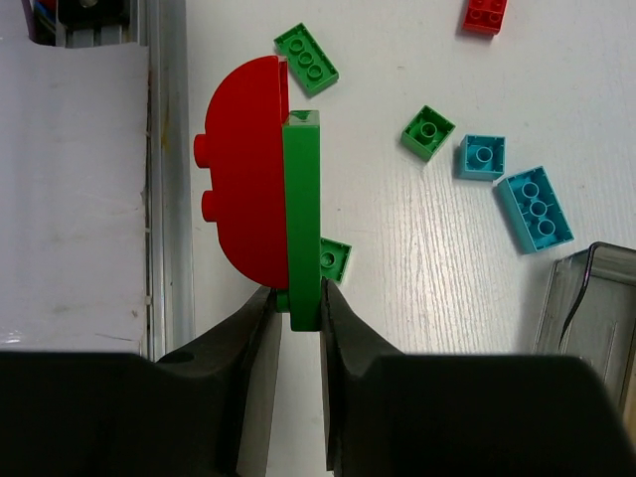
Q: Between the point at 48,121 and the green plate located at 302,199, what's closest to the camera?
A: That's the green plate located at 302,199.
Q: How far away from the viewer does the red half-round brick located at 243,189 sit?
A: 10.6 centimetres, roughly.
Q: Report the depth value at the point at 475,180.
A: Looks like 33.5 centimetres.
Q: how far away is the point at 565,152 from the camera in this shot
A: Roughly 33.2 centimetres.
